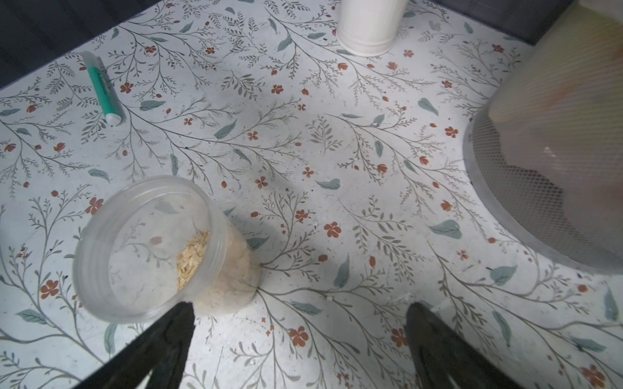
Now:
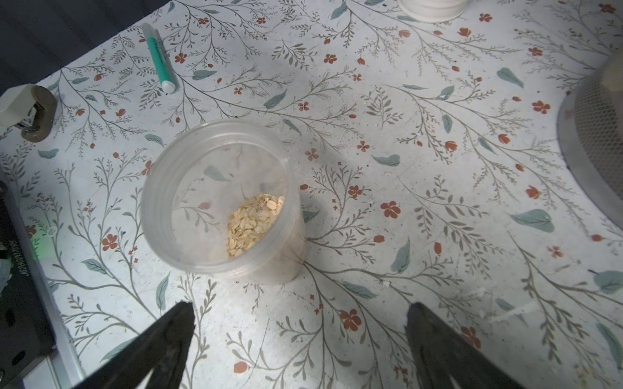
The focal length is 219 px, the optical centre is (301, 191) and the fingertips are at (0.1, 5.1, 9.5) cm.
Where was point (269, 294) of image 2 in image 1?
[222, 323]
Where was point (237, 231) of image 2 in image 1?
[186, 269]
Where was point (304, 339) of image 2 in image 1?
[257, 361]
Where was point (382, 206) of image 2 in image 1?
[325, 227]
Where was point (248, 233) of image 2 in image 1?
[195, 269]
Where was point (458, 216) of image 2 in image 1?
[388, 231]
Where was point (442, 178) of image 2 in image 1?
[375, 197]
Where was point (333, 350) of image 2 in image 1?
[283, 368]
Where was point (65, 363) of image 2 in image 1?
out of view
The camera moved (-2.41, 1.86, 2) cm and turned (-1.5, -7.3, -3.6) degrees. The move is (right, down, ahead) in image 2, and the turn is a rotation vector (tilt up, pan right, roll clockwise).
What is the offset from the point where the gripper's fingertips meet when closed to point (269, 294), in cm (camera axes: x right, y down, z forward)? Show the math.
Match in image 1: (222, 323)
Lens distortion: small
Without the rotation = (222, 323) rotated by (1.5, 7.3, 3.6) degrees = (246, 306)
Parallax in x = 246 - 269 = -23 px
Pixels from centre = 246 - 301 = -55 px
Depth = (focal length * move right - pixels from centre * move ahead) / parallax = (219 * (-2.41) - (-55) * 2) / (-23) = (-527.79 - (-110)) / (-23) = -417.79 / (-23) = 18.2 cm
Right of the camera ~ -2.7 cm
Down from the camera ~ 8.1 cm
From the fingertips = (right, down, depth) - fingertips = (-2.7, 8.1, 18.2) - (0.1, 5.1, 9.5) = (-2.8, 3.0, 8.7) cm
Would closing now pinch that exact spot? no
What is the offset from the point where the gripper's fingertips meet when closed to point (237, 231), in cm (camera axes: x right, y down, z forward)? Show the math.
Match in image 1: (186, 269)
Lens distortion: small
Without the rotation = (186, 269) rotated by (1.5, 7.3, 3.6) degrees = (216, 252)
Parallax in x = 216 - 237 = -21 px
Pixels from centre = 216 - 301 = -85 px
Depth = (focal length * move right - pixels from centre * move ahead) / parallax = (219 * (-2.41) - (-85) * 2) / (-21) = (-527.79 - (-170)) / (-21) = -357.79 / (-21) = 17.0 cm
Right of the camera ~ -5.0 cm
Down from the camera ~ 2.9 cm
From the fingertips = (right, down, depth) - fingertips = (-5.0, 2.9, 17.0) - (0.1, 5.1, 9.5) = (-5.1, -2.2, 7.5) cm
Would closing now pinch that exact spot? no
